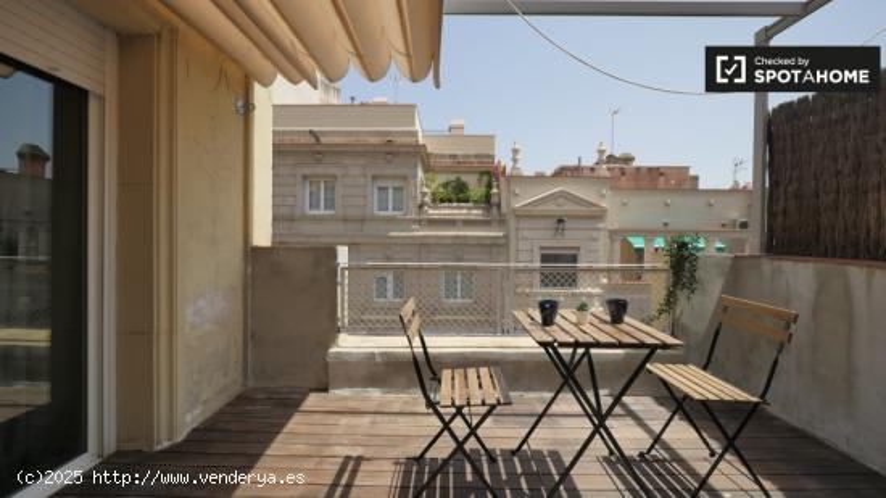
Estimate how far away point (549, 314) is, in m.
3.154
